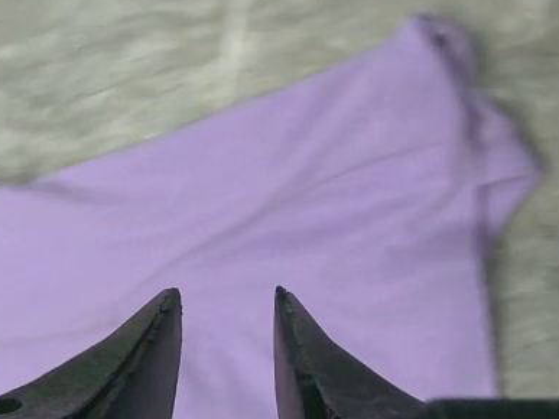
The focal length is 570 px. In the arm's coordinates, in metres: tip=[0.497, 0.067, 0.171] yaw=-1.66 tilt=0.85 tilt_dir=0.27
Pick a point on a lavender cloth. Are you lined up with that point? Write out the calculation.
Lavender cloth: at (360, 188)
Where the gripper would land, going straight down: (351, 242)
Gap right in the picture ≈ 0.004 m
Gap up in the picture ≈ 0.026 m
Picture right, in the arm's axes = (cos(yaw), sin(yaw)) = (cos(-1.66), sin(-1.66)) = (-0.089, -0.996)
Picture up, in the arm's axes = (-sin(yaw), cos(yaw)) = (0.996, -0.089)
Move = gap right × picture right + gap up × picture up = 0.004 × (-0.089, -0.996) + 0.026 × (0.996, -0.089) = (0.026, -0.006) m
New position = tip + move = (0.497, 0.067) + (0.026, -0.006) = (0.523, 0.061) m
Distance to move = √(0.026² + (-0.006)²) = 0.027 m
Lined up (within 0.02 m)? 0.027 ≥ 0.02, so no
